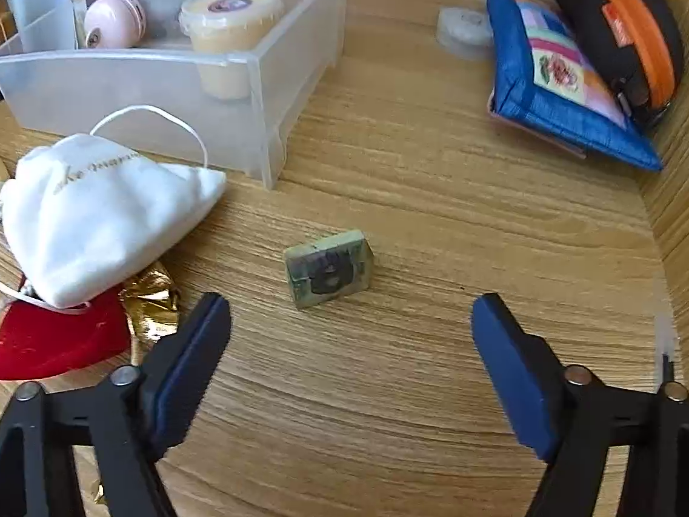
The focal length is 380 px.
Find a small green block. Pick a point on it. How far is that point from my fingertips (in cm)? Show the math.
Where the fingertips would meet: pixel (353, 306), depth ≈ 12.9 cm
Small green block: pixel (329, 268), depth ≈ 14.6 cm
Ahead = object depth - fingertip depth = 14.6 - 12.9 = 1.7 cm
Right of the fingertips ≈ -0.9 cm
Down from the fingertips ≈ -1.1 cm
Total distance = √(ahead² + right² + down²) = √(1.7² + (-0.9)² + (-1.1)²) = 2.2 cm
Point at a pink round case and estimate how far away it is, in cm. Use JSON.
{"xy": [114, 19], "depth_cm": 25.3}
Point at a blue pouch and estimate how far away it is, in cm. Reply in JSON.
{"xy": [557, 86], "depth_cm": 18.7}
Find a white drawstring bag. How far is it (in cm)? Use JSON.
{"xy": [96, 213], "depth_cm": 12.2}
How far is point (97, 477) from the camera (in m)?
0.09
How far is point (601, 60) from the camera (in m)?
0.18
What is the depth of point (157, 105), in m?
0.17
